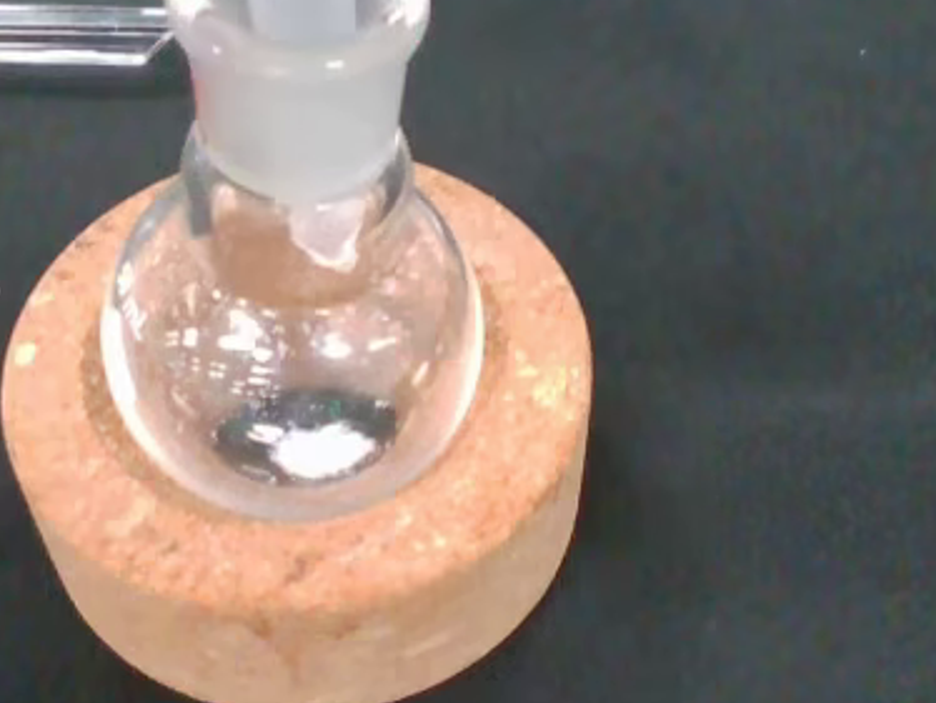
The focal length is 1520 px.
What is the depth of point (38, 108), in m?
0.275
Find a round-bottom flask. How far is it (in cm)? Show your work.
Pixel: (291, 323)
Edge pixels: (141, 222), (441, 222)
Size in the image = 441 - 141 = 300 px
True size ≈ 3.7 cm
Distance from the camera = focal length * true size / size in the image = 1520 * 3.7 / 300 = 18.7 cm
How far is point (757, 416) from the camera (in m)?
0.230
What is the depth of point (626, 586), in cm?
21.3
